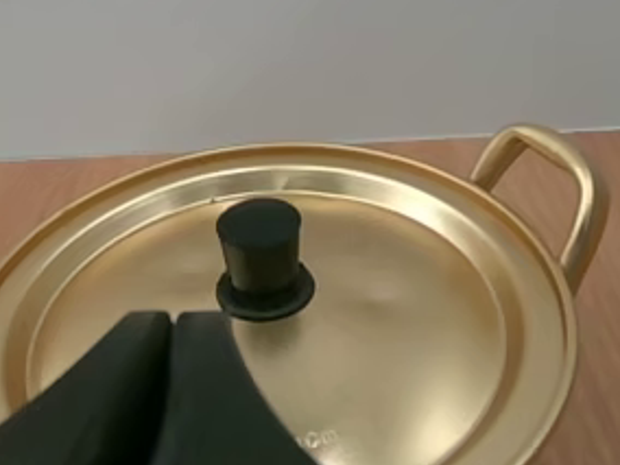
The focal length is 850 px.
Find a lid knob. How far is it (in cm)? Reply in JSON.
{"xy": [265, 284], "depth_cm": 21.4}
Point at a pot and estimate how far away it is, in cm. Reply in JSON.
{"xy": [411, 346], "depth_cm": 21.3}
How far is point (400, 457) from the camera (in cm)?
18.3
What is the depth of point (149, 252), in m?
0.27
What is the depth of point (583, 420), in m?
0.28
